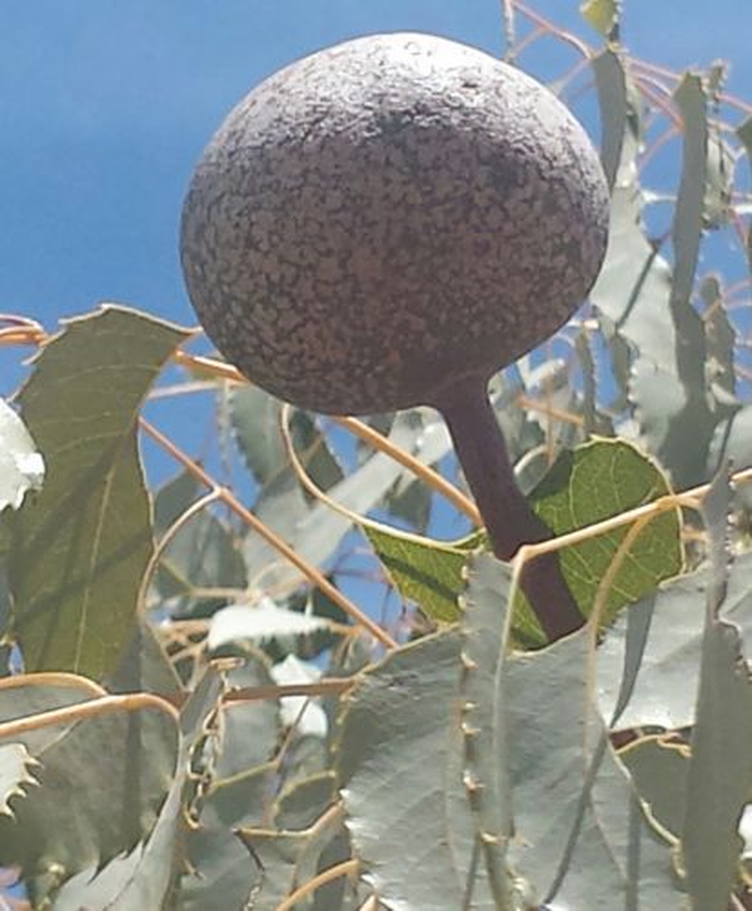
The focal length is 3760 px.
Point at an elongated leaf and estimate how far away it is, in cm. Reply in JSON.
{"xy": [487, 715], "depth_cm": 41.8}
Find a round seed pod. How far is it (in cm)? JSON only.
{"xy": [399, 248], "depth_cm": 41.2}
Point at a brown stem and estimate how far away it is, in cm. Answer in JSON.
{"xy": [507, 503], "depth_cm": 43.0}
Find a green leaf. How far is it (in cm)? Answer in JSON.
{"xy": [543, 784], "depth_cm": 41.5}
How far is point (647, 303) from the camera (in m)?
0.597
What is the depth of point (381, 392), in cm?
42.4
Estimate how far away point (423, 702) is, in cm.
43.2
